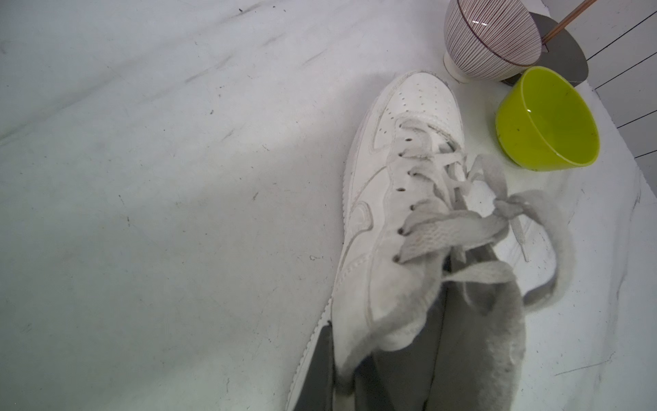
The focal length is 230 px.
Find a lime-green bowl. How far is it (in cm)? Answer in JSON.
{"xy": [547, 121], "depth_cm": 28.6}
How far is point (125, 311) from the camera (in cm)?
13.1
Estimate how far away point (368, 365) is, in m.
0.067
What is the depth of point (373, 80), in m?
0.237
